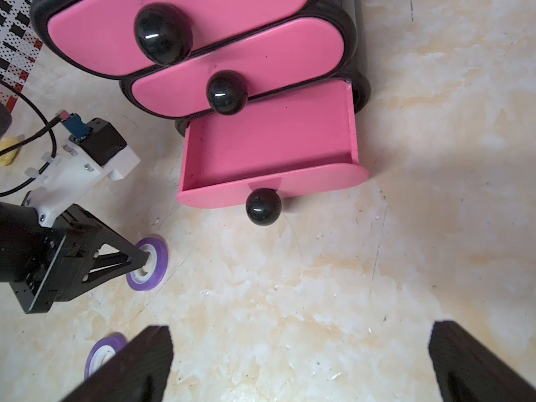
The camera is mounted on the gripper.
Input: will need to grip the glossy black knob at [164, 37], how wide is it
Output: 30mm
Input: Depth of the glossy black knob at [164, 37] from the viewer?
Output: 159mm
